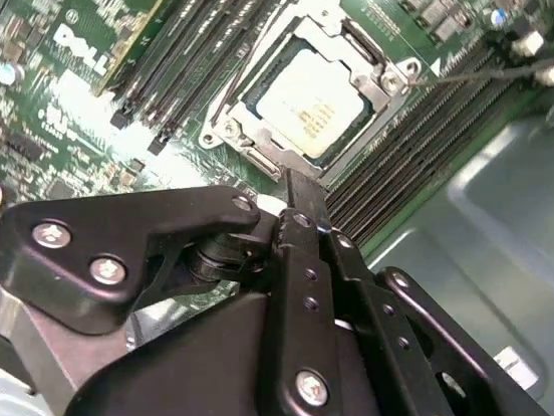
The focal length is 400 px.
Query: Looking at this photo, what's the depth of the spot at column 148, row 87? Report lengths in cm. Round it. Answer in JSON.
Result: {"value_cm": 19}
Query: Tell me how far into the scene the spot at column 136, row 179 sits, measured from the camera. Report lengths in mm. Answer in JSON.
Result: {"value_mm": 216}
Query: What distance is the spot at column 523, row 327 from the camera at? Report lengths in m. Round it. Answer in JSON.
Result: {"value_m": 0.15}
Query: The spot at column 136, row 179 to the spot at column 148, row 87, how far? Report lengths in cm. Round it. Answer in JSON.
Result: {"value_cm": 5}
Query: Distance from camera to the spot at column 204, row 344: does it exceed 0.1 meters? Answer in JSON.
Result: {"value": false}
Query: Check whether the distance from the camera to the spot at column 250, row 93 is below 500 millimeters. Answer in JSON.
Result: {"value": true}
